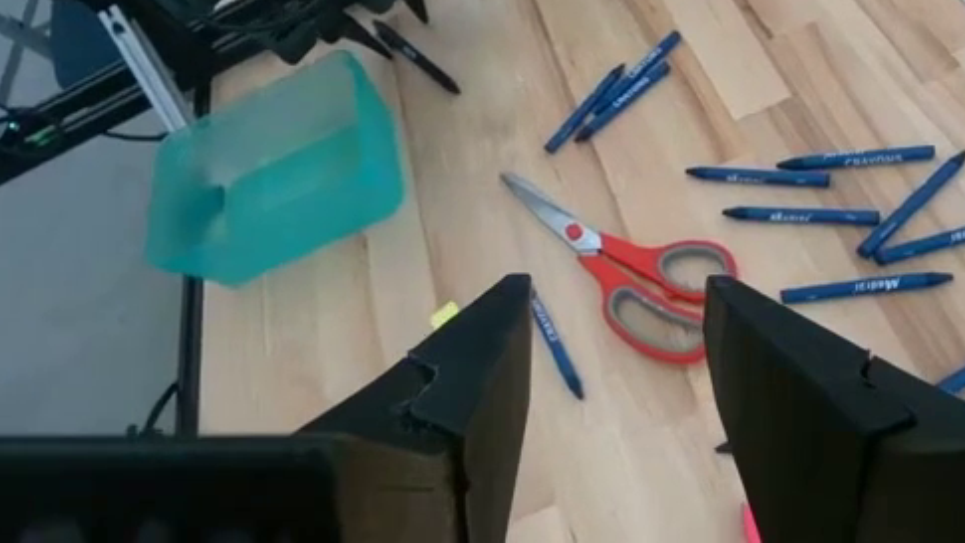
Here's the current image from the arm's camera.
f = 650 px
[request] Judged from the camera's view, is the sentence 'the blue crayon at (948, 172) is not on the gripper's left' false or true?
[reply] True.
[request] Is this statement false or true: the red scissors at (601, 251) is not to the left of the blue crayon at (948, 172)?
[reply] False.
